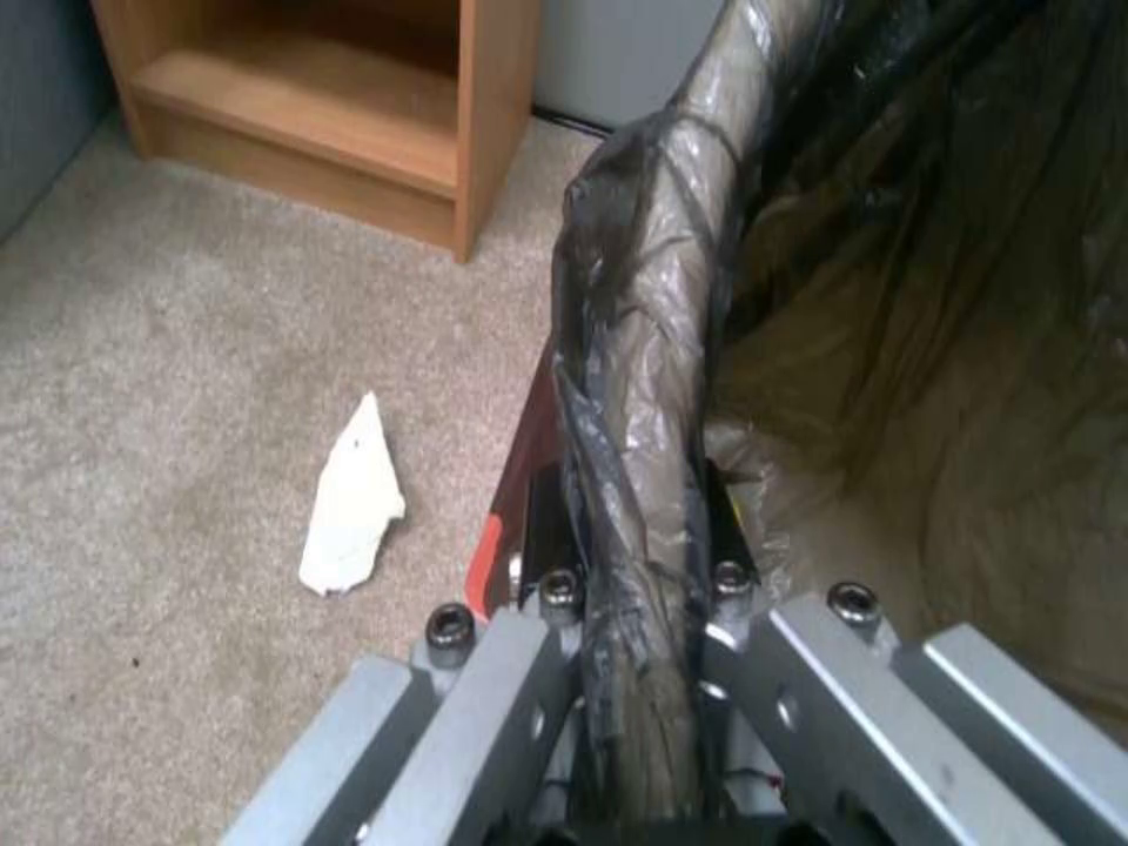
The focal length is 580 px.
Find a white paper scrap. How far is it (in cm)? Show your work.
Pixel: (349, 499)
Edges: (318, 486), (406, 507)
Size in the image = √((406 - 318)² + (507 - 486)²) = 90 px
Actual size ≈ 6.9 cm
Distance = focal length × actual size / size in the image = 580 × 6.9 / 90 = 44.5 cm
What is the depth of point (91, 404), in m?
0.484
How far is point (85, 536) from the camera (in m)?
0.426
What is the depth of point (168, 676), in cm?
38.4
